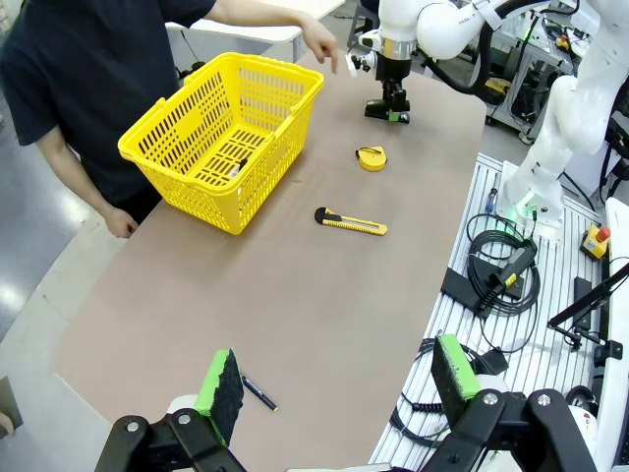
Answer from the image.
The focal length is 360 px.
delta depth the spot at [54, 458] vs the spot at [398, 147] (cm)? Reply in plain English.
25.2 centimetres, approximately.

I want to know how far the spot at [436, 27] is from the camera. Give it in cm. Reply in plain English.
Looks like 57.4 centimetres.

Along the viewing direction, how far away is the spot at [363, 215] (cm)? Reply in plain English.
Roughly 71.5 centimetres.

please estimate depth for the spot at [234, 183]
Give it in cm. Reply in plain English.
About 51.3 centimetres from the camera.

What's the depth of the spot at [385, 248] in this frame (cm)? Reply in plain English.
67.9 centimetres or so.

What's the distance to the spot at [336, 345] from the camera position (cm)? Reply in plain English.
Depth: 57.9 centimetres.

